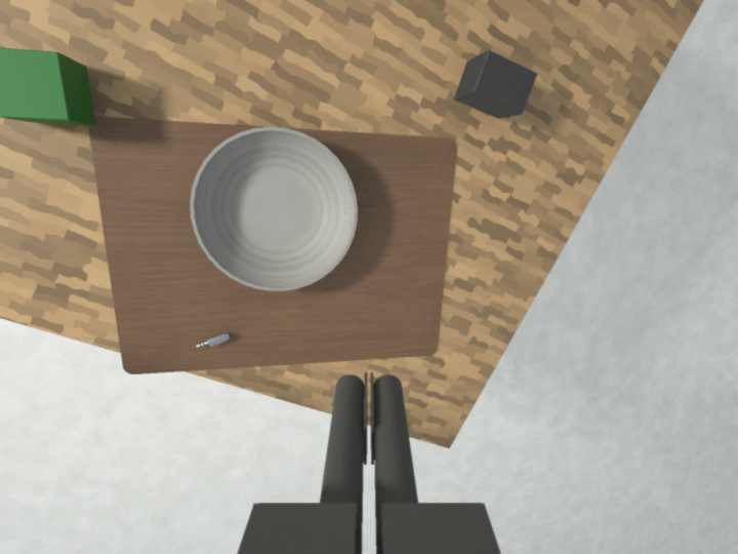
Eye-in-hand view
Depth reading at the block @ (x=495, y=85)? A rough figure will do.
about 36 cm

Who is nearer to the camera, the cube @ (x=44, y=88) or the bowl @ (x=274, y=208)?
the cube

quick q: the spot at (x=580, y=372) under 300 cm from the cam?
yes

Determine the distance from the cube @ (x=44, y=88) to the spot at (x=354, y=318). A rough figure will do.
about 33 cm

